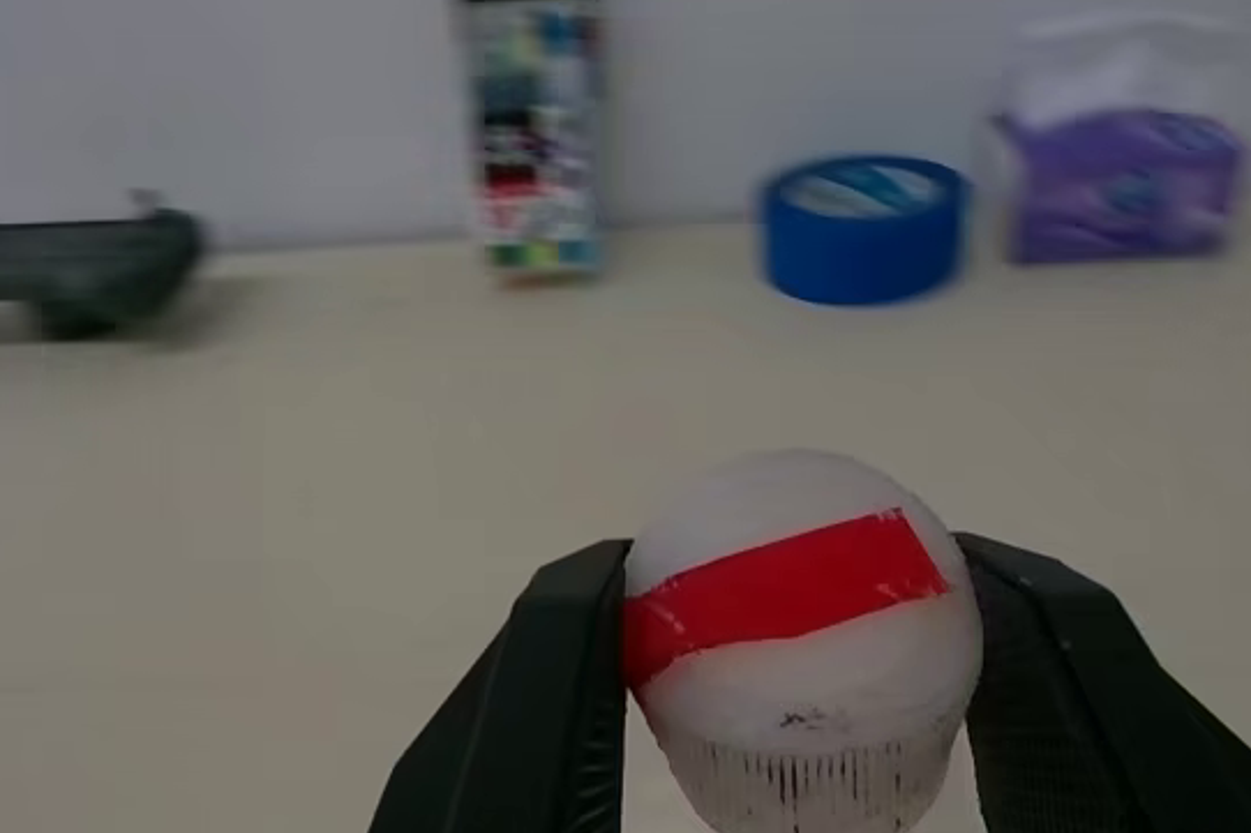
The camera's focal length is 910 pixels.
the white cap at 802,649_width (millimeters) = 32
